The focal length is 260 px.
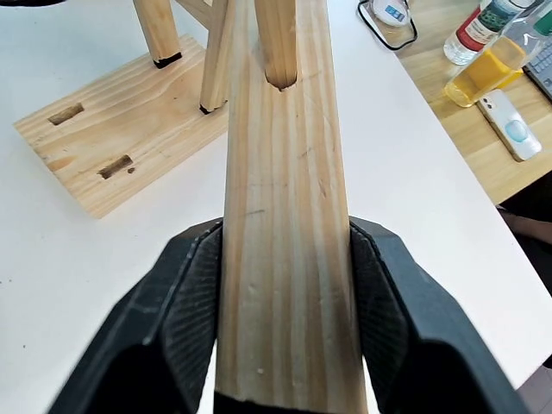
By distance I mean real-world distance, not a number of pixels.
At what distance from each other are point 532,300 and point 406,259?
0.47 metres

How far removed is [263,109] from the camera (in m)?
0.10

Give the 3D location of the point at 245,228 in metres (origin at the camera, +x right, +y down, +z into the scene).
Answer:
(-0.012, 0.005, 0.086)

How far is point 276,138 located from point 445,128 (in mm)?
494

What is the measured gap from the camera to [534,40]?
14.25 inches

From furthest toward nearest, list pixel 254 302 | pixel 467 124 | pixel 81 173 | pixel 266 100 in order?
pixel 467 124, pixel 81 173, pixel 266 100, pixel 254 302

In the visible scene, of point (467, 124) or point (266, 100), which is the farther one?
point (467, 124)

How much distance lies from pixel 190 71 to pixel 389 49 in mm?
358

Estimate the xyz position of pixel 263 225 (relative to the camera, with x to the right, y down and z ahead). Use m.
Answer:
(-0.006, 0.004, 0.085)

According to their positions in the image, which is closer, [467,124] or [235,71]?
[235,71]

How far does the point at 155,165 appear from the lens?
0.30 metres

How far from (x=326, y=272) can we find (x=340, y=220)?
0.02 m

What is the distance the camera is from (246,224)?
3.39 inches

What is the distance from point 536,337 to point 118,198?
58.0 centimetres

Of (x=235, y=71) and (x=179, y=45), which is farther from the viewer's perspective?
(x=179, y=45)

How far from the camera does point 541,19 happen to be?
343 mm

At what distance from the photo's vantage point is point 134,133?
308 millimetres

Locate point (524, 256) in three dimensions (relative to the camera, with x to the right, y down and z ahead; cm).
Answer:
(36.6, 6.6, 39.6)

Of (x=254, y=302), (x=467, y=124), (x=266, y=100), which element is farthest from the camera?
(x=467, y=124)

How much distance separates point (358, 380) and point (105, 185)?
0.31 m

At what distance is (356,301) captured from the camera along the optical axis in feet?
0.26

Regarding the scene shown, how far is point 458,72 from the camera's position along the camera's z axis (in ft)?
1.53

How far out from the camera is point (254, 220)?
8.6 cm
